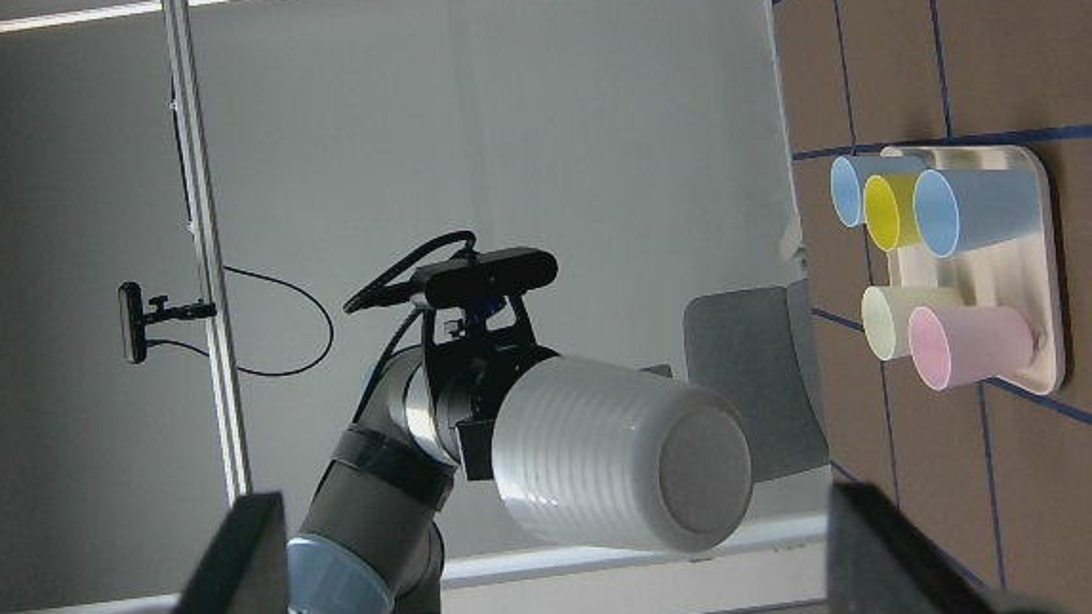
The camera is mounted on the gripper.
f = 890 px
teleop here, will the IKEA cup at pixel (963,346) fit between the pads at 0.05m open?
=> no
